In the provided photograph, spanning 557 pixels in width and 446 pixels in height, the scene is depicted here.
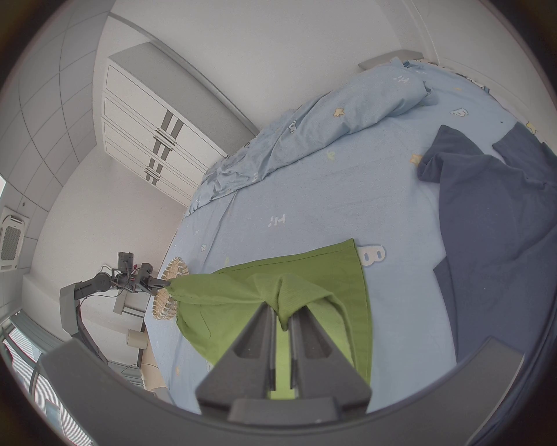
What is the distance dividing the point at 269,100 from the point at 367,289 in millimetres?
1586

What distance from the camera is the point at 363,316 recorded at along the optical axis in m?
0.160

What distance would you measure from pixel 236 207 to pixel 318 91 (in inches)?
48.96

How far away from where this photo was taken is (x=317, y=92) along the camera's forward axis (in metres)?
1.002

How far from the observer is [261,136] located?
2.195 feet

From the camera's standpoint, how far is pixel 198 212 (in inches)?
38.47

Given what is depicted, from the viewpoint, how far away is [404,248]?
17.1 centimetres

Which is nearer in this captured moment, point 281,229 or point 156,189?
point 281,229

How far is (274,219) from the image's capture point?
0.388 m

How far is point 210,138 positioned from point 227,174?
2.143 feet

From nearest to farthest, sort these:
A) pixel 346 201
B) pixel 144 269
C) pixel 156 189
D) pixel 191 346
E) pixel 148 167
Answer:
1. pixel 346 201
2. pixel 191 346
3. pixel 144 269
4. pixel 148 167
5. pixel 156 189

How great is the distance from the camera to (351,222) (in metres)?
0.248

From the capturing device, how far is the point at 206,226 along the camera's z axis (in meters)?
0.703

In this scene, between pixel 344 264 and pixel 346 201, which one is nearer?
pixel 344 264

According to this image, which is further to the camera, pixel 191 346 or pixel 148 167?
pixel 148 167

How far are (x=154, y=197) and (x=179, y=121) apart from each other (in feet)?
5.775

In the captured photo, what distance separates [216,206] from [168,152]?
1.159 meters

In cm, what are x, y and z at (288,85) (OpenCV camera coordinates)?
(9.1, -117.9, 100.7)

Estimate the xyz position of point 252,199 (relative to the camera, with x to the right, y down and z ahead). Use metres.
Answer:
(-0.092, -0.088, 0.532)

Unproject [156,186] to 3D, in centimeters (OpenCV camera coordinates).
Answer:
(-190.5, -57.6, 192.4)

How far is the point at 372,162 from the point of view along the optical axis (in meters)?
0.275

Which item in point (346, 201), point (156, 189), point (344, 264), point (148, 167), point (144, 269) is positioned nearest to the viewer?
point (344, 264)

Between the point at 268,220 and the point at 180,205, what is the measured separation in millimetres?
2614
